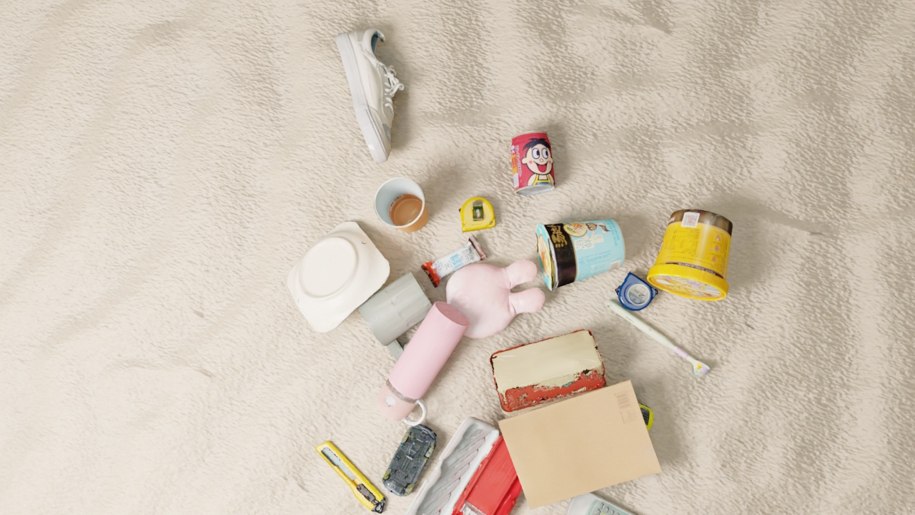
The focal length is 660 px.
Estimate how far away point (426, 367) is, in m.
0.999
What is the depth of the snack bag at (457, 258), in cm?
108.6
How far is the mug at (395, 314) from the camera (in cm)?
106.6
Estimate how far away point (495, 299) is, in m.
1.032
